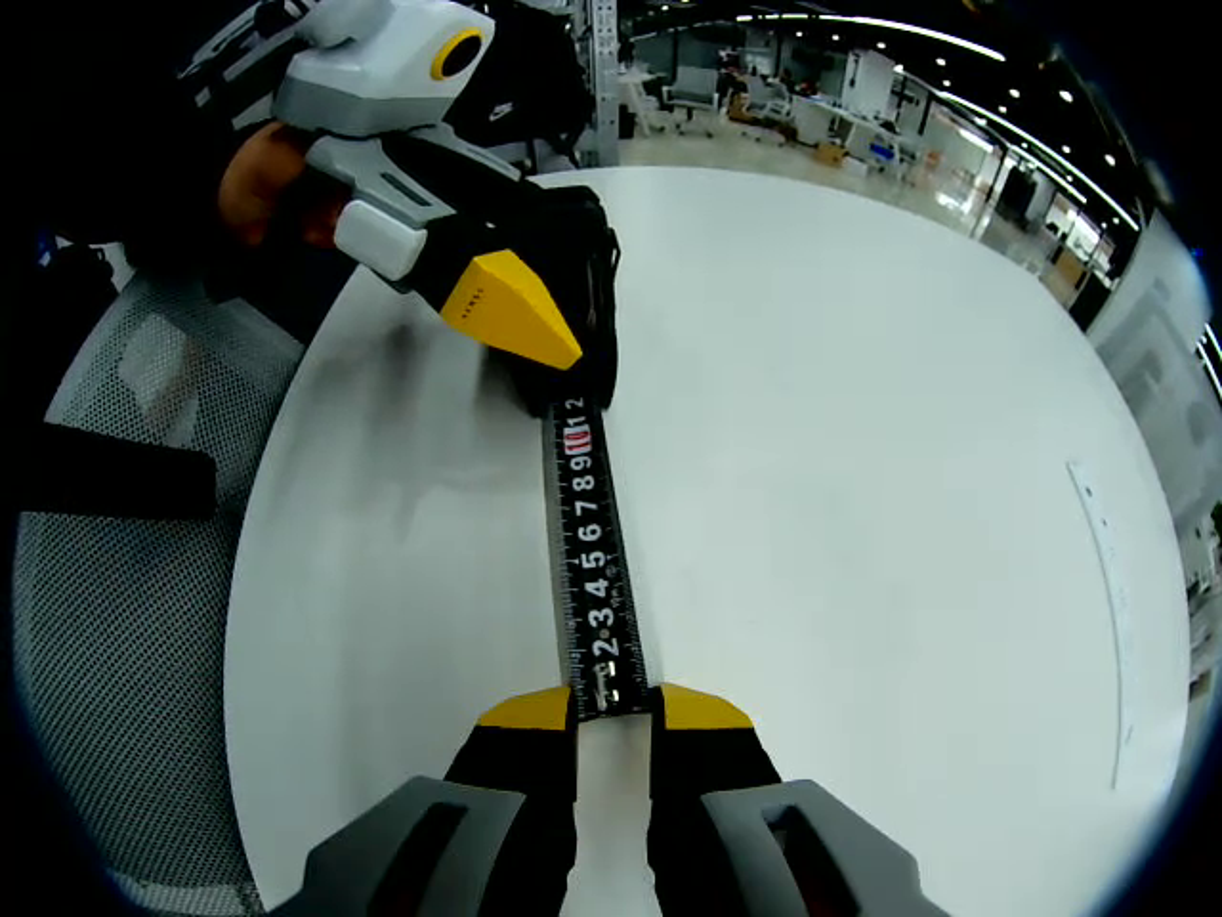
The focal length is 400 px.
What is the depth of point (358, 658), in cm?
13.0
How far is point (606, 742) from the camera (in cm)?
11.9
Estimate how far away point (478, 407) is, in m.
0.186
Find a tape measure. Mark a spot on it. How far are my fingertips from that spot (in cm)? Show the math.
Where the fingertips would meet: at (629, 673), depth ~ 12.5 cm
Tape measure: at (596, 610), depth ~ 12.0 cm
Forward = object depth - fingertip depth = 12.0 - 12.5 = -0.5 cm
Right of the fingertips ~ -1.0 cm
Down from the fingertips ~ -2.5 cm
Total distance = sqrt(forward**2 + right**2 + down**2) = sqrt((-0.5)**2 + (-1.0)**2 + (-2.5)**2) = 2.7 cm
